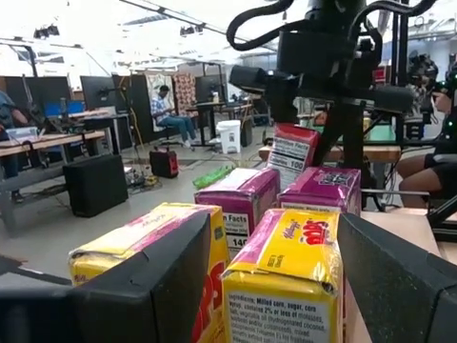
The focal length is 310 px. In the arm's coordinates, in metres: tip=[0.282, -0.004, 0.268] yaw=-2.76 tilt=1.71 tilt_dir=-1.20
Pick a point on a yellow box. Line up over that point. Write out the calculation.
Yellow box: pixel (283, 296)
Going straight down, the gripper lands at: (280, 270)
Error right in the picture ≈ 0.000 m
Error up in the picture ≈ -0.005 m
Picture right, in the arm's axes = (cos(yaw), sin(yaw)) = (cos(-2.76), sin(-2.76)) = (-0.928, -0.372)
Picture up, in the arm's axes = (-sin(yaw), cos(yaw)) = (0.372, -0.928)
Move = error right × picture right + error up × picture up = 0.000 × (-0.928, -0.372) + (-0.005) × (0.372, -0.928) = (-0.002, 0.005) m
Goal = tip + move = (0.282, -0.004) + (-0.002, 0.005) = (0.280, 0.001) m
Distance to move = √((-0.002)² + 0.005²) = 0.005 m
Lined up already (within 0.02 m)? 0.005 < 0.02, so yes
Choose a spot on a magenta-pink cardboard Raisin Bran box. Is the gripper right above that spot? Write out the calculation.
Magenta-pink cardboard Raisin Bran box: pixel (245, 193)
Going straight down, the gripper lands at: (280, 270)
Error right in the picture ≈ -0.016 m
Error up in the picture ≈ 0.119 m
Picture right, in the arm's axes = (cos(yaw), sin(yaw)) = (cos(-2.76), sin(-2.76)) = (-0.928, -0.372)
Picture up, in the arm's axes = (-sin(yaw), cos(yaw)) = (0.372, -0.928)
Move = error right × picture right + error up × picture up = -0.016 × (-0.928, -0.372) + 0.119 × (0.372, -0.928) = (0.059, -0.104) m
Goal = tip + move = (0.282, -0.004) + (0.059, -0.104) = (0.341, -0.108) m
Distance to move = √(0.059² + (-0.104)²) = 0.120 m
Lined up (within 0.02 m)? 0.120 ≥ 0.02, so no
